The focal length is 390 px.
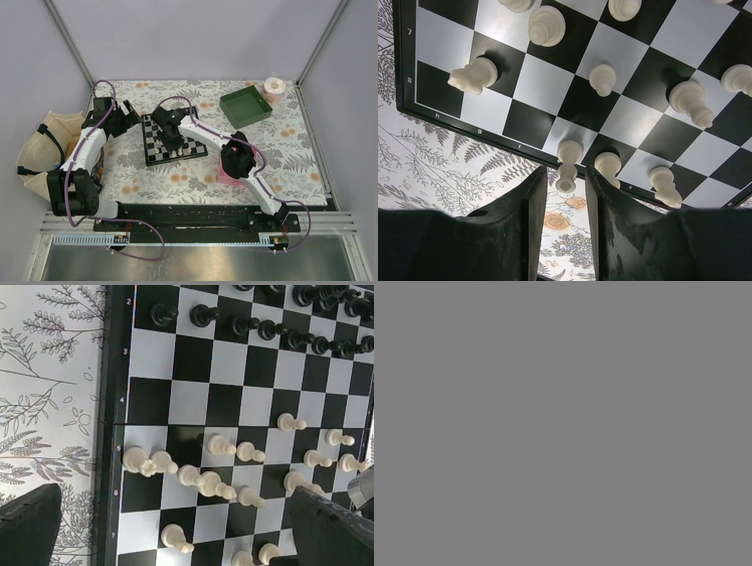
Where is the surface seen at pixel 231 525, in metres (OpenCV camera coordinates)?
(0.038, 0.084, 0.329)

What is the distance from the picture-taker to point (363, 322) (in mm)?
372

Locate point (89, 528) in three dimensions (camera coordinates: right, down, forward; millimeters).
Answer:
(-72, 76, 284)

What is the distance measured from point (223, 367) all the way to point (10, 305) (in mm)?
152

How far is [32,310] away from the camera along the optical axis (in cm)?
24.4

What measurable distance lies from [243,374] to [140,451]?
0.104m

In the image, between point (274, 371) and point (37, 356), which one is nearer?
point (37, 356)

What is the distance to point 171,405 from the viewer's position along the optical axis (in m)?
0.283

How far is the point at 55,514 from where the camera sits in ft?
0.461

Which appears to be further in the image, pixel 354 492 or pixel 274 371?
pixel 274 371

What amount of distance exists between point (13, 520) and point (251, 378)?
24.1 cm

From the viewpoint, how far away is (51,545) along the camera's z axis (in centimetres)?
13.5

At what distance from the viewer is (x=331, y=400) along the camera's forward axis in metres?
0.366

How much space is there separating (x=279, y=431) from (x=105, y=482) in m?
0.156

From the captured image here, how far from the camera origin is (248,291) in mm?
301

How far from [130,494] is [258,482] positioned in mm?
117

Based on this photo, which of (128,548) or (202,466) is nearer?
(128,548)

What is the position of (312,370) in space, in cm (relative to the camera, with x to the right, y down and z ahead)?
(10.9, -4.8, 34.7)

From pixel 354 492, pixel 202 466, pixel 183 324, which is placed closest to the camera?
pixel 354 492

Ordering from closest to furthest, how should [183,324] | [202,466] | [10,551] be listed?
[10,551] < [183,324] < [202,466]

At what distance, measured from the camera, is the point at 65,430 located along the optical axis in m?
0.265

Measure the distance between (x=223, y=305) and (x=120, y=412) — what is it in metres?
0.110

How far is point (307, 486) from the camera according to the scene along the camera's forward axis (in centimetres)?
36.2
